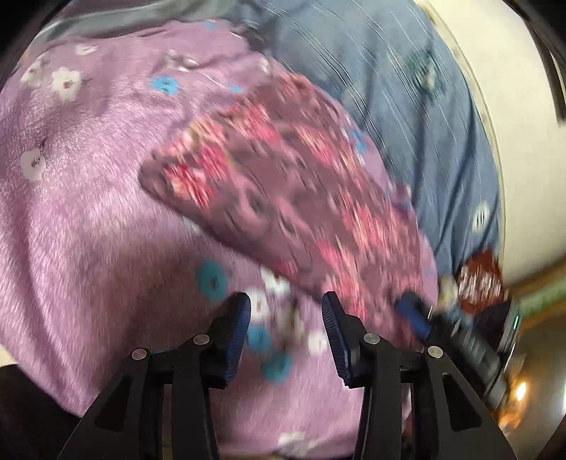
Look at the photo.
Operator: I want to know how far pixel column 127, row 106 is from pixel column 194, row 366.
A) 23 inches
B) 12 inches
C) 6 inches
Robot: C) 6 inches
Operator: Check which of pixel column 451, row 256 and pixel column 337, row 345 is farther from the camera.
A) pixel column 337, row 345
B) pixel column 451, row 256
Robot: B) pixel column 451, row 256
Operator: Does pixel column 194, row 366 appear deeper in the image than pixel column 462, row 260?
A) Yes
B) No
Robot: B) No
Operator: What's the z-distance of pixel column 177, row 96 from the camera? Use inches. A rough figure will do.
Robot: 5 inches.
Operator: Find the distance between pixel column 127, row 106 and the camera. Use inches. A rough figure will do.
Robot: 4 inches.
